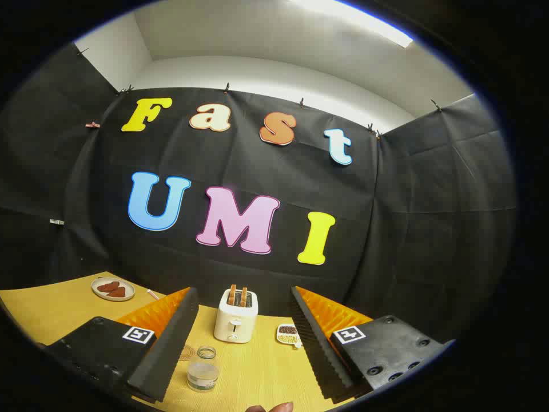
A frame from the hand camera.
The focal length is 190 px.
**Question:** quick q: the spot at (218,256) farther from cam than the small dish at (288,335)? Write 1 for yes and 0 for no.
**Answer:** 1

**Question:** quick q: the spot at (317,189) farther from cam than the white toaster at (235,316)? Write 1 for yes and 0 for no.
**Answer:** 1

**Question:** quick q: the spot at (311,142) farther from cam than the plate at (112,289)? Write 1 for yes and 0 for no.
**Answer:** 1

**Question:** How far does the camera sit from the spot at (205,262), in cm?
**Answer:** approximately 75.6cm

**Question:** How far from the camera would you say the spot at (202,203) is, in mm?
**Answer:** approximately 797mm

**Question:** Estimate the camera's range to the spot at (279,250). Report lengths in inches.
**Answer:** approximately 32.9in

